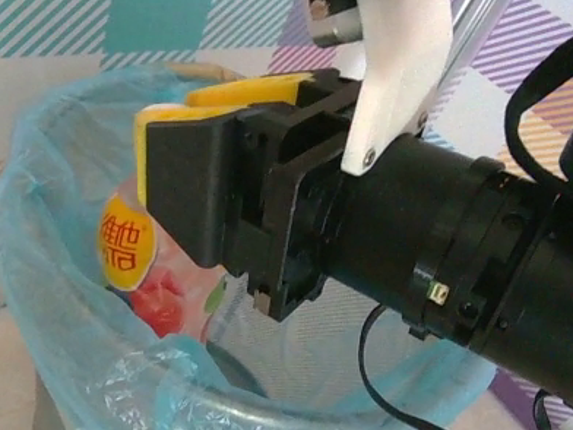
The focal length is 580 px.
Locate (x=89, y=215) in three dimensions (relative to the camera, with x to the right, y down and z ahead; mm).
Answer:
(-99, 0, 281)

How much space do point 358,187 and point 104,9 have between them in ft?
0.962

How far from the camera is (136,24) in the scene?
42.4 centimetres

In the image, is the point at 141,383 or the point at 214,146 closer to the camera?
the point at 214,146

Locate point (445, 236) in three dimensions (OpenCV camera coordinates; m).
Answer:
(0.046, 0.006, 0.174)

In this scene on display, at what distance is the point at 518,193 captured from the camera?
0.174 meters

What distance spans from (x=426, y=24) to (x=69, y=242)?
17.1cm

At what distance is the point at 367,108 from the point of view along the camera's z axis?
0.563 feet

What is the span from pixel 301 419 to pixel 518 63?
56.8cm

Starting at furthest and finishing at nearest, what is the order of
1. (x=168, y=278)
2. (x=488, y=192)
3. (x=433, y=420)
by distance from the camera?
(x=168, y=278), (x=433, y=420), (x=488, y=192)

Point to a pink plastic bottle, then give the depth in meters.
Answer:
(151,265), 0.254 meters

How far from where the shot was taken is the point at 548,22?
0.641m

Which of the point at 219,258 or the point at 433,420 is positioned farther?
the point at 433,420

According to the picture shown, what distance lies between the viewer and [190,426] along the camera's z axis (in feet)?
0.697

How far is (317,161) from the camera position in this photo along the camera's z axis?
0.168 m

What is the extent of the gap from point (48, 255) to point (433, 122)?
24.04 inches

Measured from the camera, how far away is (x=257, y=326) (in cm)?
51.7

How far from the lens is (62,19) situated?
382 millimetres
